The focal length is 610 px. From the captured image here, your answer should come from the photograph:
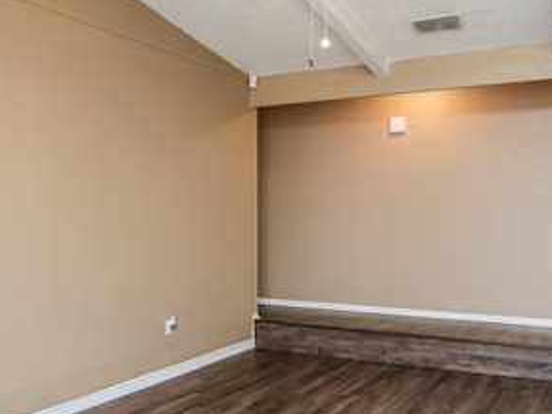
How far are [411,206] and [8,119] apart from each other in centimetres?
381

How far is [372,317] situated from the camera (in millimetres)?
6031

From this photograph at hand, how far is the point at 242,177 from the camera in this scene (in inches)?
225

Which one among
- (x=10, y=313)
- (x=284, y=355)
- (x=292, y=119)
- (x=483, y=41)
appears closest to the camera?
(x=10, y=313)

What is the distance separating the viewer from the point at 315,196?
6501 millimetres

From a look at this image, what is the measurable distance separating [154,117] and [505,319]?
3605 millimetres

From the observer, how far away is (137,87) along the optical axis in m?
4.47

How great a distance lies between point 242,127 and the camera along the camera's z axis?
5.73m

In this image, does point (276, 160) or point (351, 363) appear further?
point (276, 160)

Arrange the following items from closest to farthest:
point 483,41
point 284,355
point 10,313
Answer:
point 10,313, point 483,41, point 284,355

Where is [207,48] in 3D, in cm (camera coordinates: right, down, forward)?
(-57, -133, 518)

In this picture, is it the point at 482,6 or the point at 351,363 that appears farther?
the point at 351,363

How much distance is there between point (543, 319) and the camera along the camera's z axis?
5419 millimetres

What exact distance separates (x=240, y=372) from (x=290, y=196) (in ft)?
7.48

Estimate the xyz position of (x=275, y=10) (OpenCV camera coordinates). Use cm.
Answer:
(0, -144, 449)

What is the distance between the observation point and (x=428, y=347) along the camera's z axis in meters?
5.11

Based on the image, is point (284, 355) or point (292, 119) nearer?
point (284, 355)

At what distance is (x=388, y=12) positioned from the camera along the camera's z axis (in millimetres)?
4390

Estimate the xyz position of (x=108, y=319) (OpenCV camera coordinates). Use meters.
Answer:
(-1.16, 0.78, 4.23)

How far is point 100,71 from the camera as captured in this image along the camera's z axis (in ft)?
13.7

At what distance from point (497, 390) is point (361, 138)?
9.34 ft

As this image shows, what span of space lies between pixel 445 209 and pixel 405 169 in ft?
1.86

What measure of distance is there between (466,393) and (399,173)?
241 centimetres
